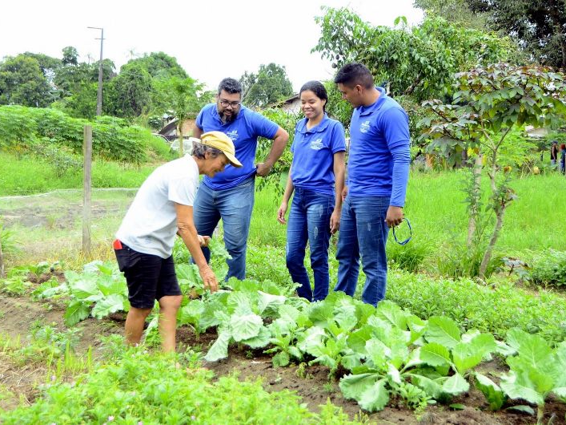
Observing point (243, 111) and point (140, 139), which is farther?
point (140, 139)

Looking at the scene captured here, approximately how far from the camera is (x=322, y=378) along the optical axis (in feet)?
10.2

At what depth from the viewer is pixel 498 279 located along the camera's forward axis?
611 centimetres

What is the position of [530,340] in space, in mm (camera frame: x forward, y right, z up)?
(2941, 1303, -672)

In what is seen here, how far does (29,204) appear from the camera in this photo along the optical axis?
23.3 ft

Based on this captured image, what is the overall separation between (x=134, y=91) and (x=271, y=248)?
113ft

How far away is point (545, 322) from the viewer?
3.83 metres

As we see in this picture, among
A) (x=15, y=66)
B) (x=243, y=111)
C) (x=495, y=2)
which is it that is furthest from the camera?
(x=15, y=66)

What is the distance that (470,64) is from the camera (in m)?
7.59

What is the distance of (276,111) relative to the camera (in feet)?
26.7

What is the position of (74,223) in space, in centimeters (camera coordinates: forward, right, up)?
(711, -263, -14)

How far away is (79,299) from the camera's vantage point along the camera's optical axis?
170 inches

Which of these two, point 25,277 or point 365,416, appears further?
point 25,277

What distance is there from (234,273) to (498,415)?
8.95ft

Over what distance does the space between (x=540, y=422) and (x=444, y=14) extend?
19.2 metres

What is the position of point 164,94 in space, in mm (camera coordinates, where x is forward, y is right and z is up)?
(27548, -5800, 5782)

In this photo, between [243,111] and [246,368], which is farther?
[243,111]

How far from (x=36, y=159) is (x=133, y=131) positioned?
4277 mm

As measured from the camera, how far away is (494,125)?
5.70 metres

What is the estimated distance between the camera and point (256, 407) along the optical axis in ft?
7.67

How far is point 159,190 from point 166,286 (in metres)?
0.63

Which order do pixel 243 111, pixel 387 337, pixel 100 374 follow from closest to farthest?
1. pixel 100 374
2. pixel 387 337
3. pixel 243 111

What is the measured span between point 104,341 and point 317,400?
4.25ft
